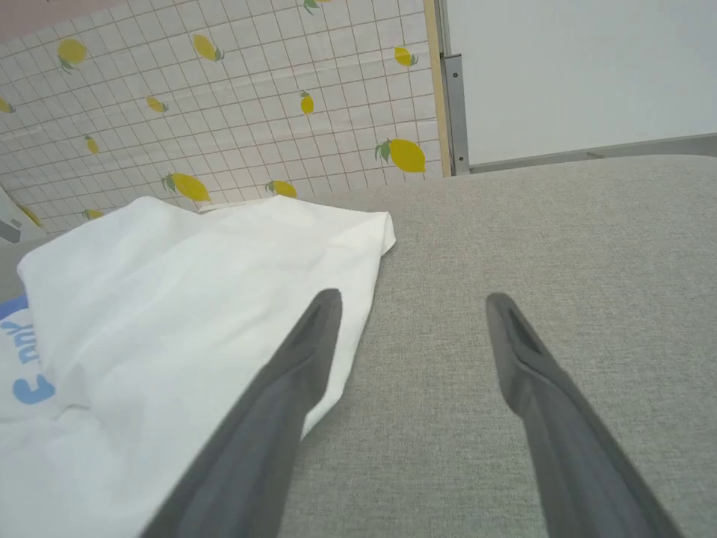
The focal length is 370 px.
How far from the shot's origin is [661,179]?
0.309m

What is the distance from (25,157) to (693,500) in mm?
1457

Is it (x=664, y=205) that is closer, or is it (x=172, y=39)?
(x=664, y=205)

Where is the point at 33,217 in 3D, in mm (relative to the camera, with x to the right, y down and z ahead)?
(-988, -157, 1207)

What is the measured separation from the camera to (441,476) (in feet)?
0.521

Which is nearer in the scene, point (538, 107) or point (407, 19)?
point (407, 19)

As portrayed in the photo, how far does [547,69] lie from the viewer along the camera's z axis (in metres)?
0.878

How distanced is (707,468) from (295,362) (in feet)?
0.611

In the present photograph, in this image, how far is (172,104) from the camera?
35.80 inches

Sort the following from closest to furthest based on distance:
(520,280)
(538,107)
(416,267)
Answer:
(520,280) < (416,267) < (538,107)

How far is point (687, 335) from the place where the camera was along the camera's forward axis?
0.184 metres

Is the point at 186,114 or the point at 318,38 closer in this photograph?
the point at 318,38

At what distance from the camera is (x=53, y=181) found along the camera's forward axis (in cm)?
110.9

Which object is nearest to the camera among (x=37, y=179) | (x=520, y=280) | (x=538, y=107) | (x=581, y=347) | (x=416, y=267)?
(x=581, y=347)

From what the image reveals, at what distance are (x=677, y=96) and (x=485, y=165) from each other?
51.9cm

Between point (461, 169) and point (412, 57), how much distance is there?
0.377 m

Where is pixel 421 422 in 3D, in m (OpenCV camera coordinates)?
(0.031, 0.076, 0.179)

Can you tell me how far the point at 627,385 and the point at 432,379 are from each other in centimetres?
9.9

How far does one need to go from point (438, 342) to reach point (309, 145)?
2.630 ft

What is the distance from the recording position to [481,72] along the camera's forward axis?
0.913 m

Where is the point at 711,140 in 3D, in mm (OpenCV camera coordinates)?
(1027, -376, 936)

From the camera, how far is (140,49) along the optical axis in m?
0.840

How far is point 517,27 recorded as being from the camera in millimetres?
835
